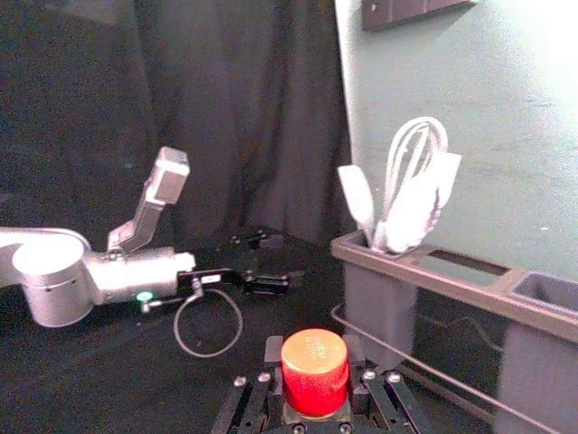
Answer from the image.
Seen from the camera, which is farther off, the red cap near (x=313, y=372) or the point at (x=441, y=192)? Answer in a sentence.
Seen from the camera, of the red cap near (x=313, y=372) and the point at (x=441, y=192) the further one is the point at (x=441, y=192).
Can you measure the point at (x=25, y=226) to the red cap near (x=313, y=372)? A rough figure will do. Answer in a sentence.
The distance from the point at (x=25, y=226) to the red cap near (x=313, y=372) is 81 centimetres.
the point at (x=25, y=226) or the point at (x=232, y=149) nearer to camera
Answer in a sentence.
Of the point at (x=232, y=149) and the point at (x=25, y=226), the one nearer the lens is the point at (x=25, y=226).
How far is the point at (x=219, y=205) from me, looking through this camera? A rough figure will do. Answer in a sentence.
The distance between the lens and the point at (x=219, y=205) is 91 centimetres.
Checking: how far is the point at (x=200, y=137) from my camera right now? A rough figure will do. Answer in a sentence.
The point at (x=200, y=137) appears at a camera distance of 84 centimetres.
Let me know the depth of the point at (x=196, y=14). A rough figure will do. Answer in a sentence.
The point at (x=196, y=14) sits 77 centimetres from the camera.
